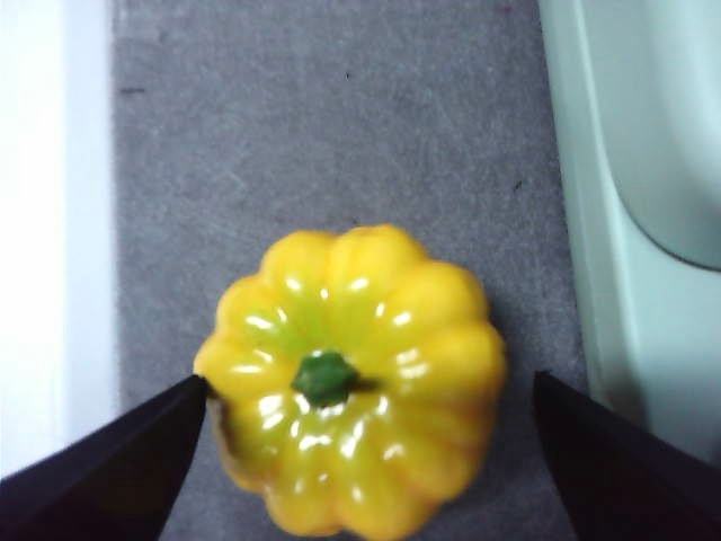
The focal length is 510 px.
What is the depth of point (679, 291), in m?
0.117
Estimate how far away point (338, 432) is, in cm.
10.3
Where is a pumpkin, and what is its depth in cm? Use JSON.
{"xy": [353, 378], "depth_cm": 10.2}
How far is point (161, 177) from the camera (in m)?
0.179
